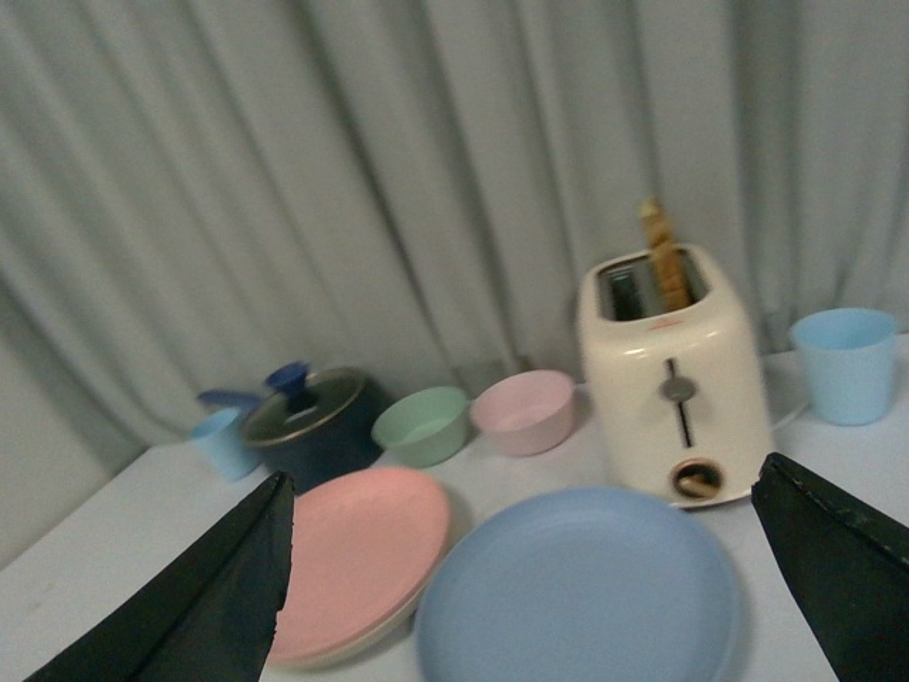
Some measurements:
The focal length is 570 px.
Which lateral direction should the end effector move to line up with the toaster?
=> right
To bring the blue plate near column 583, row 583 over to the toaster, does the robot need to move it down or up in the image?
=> up
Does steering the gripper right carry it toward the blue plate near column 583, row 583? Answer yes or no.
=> yes
